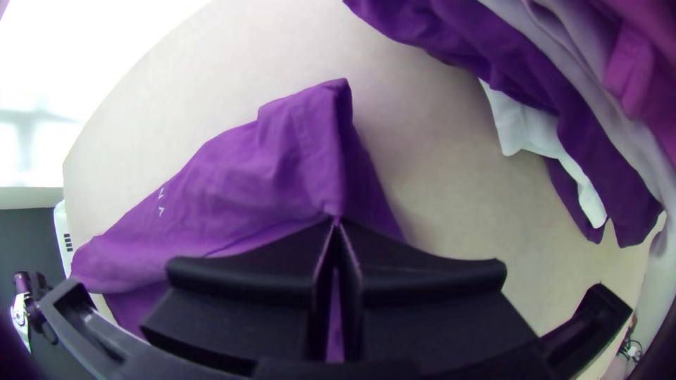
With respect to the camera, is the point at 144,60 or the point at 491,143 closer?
the point at 491,143

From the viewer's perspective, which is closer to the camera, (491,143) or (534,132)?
(534,132)

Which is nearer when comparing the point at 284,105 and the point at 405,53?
the point at 284,105

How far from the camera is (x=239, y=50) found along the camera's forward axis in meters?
0.19

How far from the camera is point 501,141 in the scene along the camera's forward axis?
0.13 m

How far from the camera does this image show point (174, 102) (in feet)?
0.68

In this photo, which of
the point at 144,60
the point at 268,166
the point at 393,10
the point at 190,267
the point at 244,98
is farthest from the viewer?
the point at 144,60

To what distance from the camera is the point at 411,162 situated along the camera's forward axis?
15.9 cm

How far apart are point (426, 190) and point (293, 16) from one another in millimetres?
178

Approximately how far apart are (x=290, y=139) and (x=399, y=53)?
0.339ft

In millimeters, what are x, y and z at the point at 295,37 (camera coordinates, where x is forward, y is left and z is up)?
(181, 36, 103)

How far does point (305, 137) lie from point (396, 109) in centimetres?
7.0

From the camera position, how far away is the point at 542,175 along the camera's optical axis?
0.14 metres

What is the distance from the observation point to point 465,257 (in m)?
0.15

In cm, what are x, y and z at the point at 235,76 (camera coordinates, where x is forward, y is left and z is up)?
(19.2, 9.1, 7.5)

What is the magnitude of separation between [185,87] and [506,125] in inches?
11.02

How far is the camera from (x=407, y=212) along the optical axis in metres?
0.16

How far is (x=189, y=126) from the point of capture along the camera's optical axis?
0.661ft

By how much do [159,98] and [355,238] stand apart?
10.71 inches

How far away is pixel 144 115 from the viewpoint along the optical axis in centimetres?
22.2

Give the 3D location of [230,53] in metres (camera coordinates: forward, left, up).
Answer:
(0.194, 0.101, 0.101)

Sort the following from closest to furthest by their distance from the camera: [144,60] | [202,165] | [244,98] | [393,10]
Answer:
1. [393,10]
2. [202,165]
3. [244,98]
4. [144,60]

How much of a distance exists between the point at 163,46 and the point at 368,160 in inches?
11.38
